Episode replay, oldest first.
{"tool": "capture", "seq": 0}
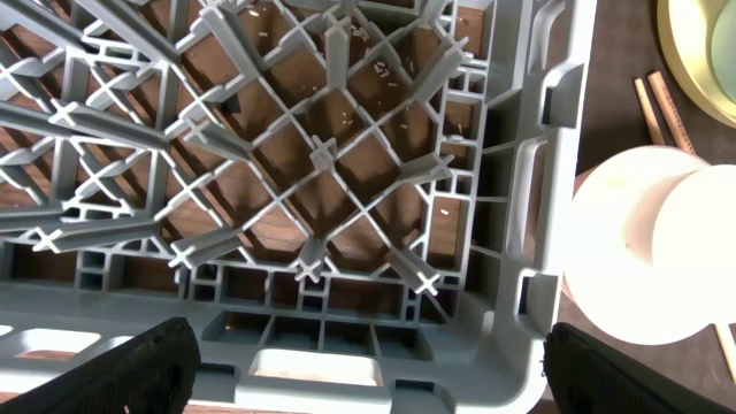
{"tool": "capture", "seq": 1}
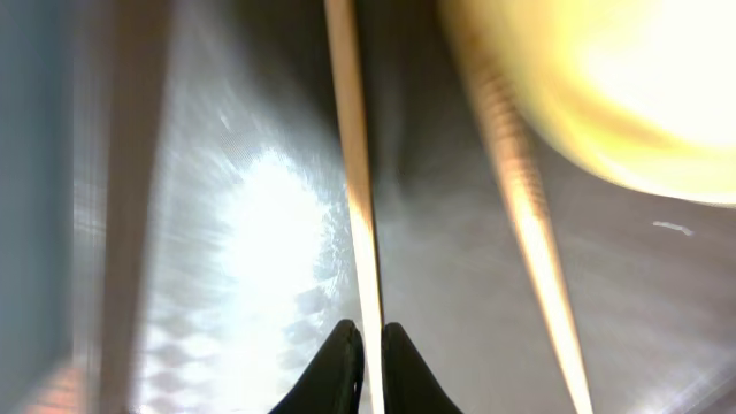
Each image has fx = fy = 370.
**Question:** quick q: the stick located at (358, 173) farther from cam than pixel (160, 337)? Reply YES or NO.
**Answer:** NO

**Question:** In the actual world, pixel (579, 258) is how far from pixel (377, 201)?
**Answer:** 0.083m

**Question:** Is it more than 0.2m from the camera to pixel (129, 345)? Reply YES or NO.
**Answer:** NO

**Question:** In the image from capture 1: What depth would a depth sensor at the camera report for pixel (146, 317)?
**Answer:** 0.138m

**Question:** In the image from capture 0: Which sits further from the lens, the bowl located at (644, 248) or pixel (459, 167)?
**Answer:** Pixel (459, 167)

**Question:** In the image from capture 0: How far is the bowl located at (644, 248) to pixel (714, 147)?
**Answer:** 0.164m

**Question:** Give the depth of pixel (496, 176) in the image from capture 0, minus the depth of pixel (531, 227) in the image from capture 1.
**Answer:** 0.104m

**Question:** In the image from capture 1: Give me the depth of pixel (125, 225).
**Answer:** 0.117m

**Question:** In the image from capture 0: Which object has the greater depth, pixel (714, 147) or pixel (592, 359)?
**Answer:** Pixel (714, 147)

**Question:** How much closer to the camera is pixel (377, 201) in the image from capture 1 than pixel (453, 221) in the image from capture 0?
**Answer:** 0.139m

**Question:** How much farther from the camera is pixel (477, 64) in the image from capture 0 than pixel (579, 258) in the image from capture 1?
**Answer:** 0.100m

